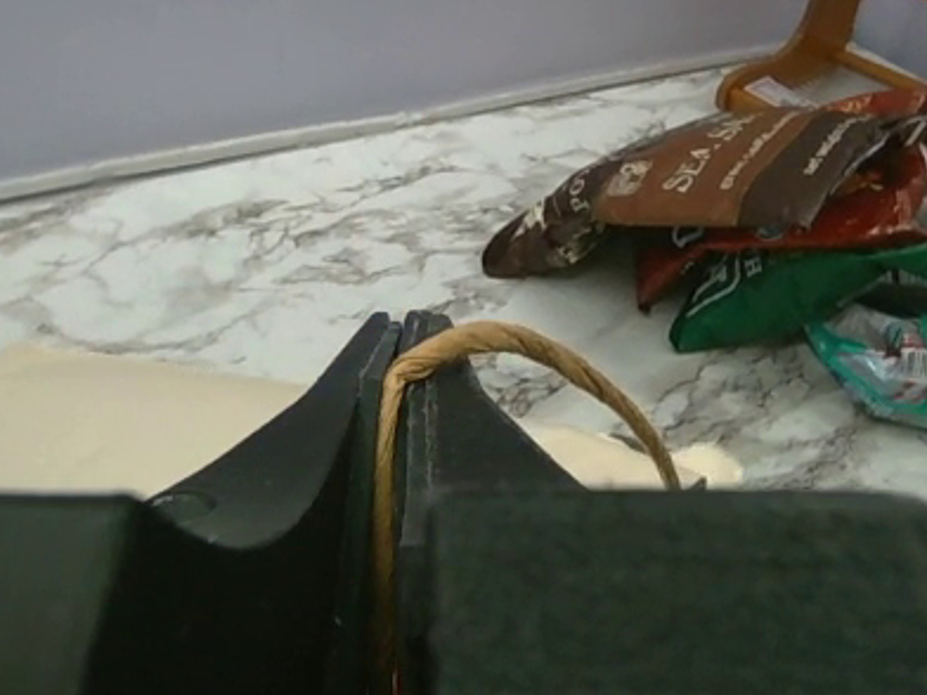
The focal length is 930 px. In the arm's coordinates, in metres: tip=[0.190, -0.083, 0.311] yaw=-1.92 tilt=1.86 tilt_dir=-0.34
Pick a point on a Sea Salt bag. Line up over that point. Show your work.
Sea Salt bag: pixel (724, 171)
Spot straight below the gripper: below the image
Error right in the image ≈ 0.176 m
Error up in the image ≈ 0.346 m
Image right, in the arm's axes = (cos(yaw), sin(yaw)) = (cos(-1.92), sin(-1.92)) = (-0.342, -0.940)
Image up, in the arm's axes = (-sin(yaw), cos(yaw)) = (0.940, -0.342)
Move = error right × image right + error up × image up = 0.176 × (-0.342, -0.940) + 0.346 × (0.940, -0.342) = (0.265, -0.284) m
New position = tip + move = (0.190, -0.083) + (0.265, -0.284) = (0.455, -0.367) m
Distance to move = √(0.265² + (-0.284)²) = 0.388 m
Lined up already (within 0.02 m)? 0.388 ≥ 0.02, so no
